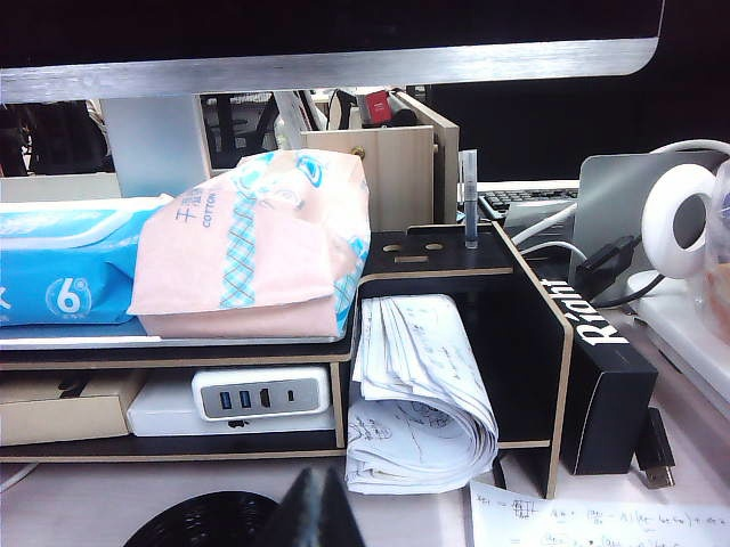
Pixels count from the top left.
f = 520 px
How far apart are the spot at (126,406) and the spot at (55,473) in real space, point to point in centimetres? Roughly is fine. 9 cm.
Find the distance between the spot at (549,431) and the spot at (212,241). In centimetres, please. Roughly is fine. 23 cm.
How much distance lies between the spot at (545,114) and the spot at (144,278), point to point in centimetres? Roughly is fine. 56 cm.
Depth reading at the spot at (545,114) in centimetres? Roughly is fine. 66 cm.
